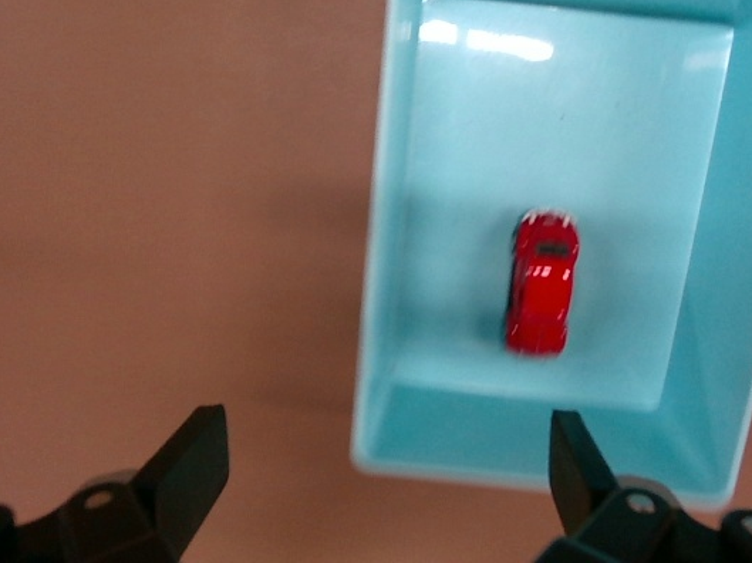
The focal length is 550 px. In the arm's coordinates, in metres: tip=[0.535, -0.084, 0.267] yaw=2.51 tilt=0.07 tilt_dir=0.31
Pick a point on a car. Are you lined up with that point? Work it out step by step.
Car: at (542, 280)
Where the gripper would land: (427, 243)
Error right in the image ≈ 0.078 m
Error up in the image ≈ -0.015 m
Image right, in the arm's axes = (cos(yaw), sin(yaw)) = (cos(2.51), sin(2.51)) = (-0.807, 0.590)
Image up, in the arm's axes = (-sin(yaw), cos(yaw)) = (-0.590, -0.807)
Move = error right * image right + error up * image up = 0.078 * (-0.807, 0.590) + (-0.015) * (-0.590, -0.807) = (-0.054, 0.058) m
New position = tip + move = (0.535, -0.084) + (-0.054, 0.058) = (0.481, -0.026) m
Distance to move = sqrt((-0.054)^2 + 0.058^2) = 0.079 m
Lined up (within 0.02 m)? 0.079 >= 0.02, so no
